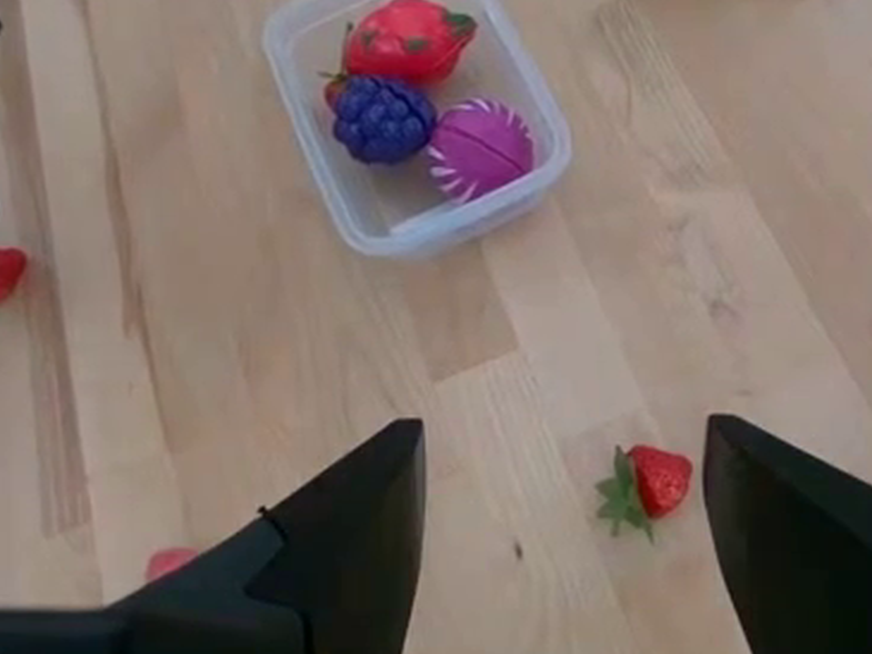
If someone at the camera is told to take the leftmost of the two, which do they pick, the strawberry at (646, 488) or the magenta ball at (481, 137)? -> the magenta ball
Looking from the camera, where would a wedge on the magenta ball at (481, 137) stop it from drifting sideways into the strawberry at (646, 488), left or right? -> right
